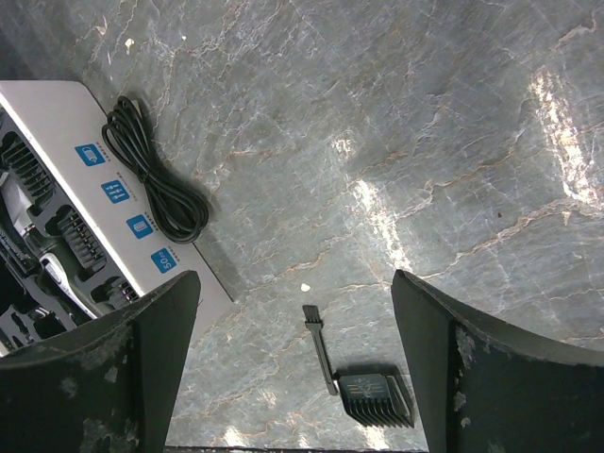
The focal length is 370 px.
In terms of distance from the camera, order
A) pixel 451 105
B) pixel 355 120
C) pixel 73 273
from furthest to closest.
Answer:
pixel 73 273 > pixel 355 120 > pixel 451 105

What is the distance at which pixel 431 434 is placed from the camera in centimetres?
10.6

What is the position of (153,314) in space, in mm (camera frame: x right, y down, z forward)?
(-41, 24, 102)

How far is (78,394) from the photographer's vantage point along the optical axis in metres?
0.07

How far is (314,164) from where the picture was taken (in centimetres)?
22.2

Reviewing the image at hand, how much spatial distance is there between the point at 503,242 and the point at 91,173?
0.843ft

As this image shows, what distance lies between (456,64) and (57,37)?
278mm

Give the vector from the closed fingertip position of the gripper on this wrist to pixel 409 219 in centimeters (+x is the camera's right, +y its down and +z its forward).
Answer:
(6.4, -2.5, 6.1)

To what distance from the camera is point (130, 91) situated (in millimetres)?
259

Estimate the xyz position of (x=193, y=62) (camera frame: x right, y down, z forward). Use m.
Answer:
(-0.067, -0.103, 0.230)

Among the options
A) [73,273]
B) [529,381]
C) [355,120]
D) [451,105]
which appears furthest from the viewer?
[73,273]

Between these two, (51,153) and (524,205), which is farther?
(51,153)

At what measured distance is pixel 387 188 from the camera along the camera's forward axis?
208 millimetres

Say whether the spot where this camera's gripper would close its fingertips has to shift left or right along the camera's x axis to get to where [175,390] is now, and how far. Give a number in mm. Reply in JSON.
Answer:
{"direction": "left", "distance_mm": 39}

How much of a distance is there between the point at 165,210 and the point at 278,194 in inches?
3.28

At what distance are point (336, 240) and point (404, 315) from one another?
0.11 metres

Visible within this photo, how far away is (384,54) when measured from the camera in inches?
7.22

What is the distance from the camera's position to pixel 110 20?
24.4 cm

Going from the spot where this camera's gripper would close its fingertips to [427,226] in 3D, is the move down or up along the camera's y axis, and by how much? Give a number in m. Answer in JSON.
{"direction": "up", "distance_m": 0.021}

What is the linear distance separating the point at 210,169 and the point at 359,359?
170 millimetres

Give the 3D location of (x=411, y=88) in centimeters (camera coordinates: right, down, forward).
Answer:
(5.6, -7.0, 18.4)

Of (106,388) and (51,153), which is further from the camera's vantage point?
(51,153)

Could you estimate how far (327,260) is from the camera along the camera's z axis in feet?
0.80

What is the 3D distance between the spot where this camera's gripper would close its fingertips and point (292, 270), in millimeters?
110

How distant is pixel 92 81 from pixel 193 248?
144mm

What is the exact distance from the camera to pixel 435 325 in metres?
0.10

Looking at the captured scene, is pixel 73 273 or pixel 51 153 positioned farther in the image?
pixel 73 273
